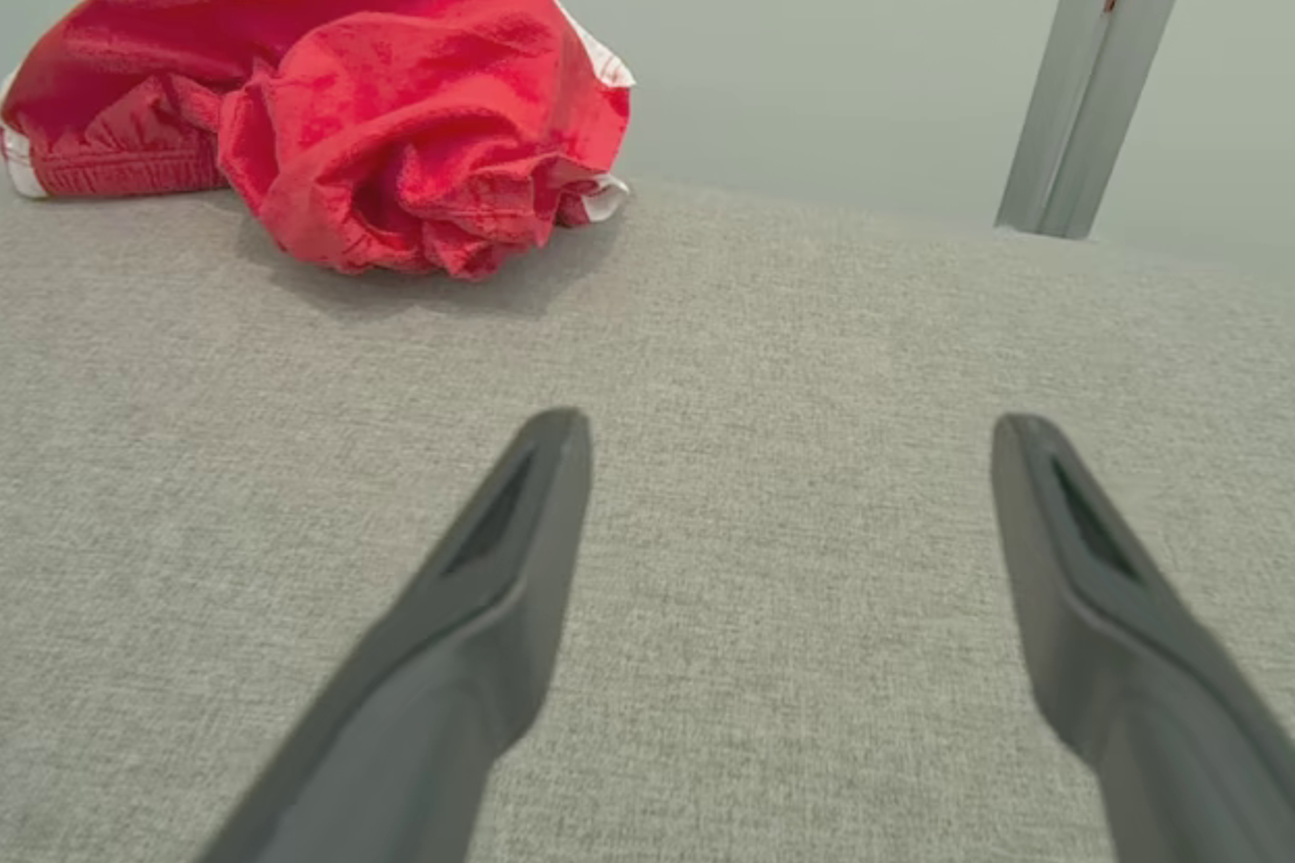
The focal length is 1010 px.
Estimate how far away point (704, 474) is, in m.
0.281
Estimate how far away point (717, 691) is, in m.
0.225
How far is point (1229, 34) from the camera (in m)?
0.693
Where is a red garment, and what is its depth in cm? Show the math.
Position in the image: (368, 77)
Endpoints: (18, 72), (628, 118)
Size in the image = √((628 - 18)² + (118 - 72)²) = 612 px
Actual size ≈ 21.5 cm
Distance = focal length · actual size / size in the image = 1010 · 21.5 / 612 = 35.5 cm
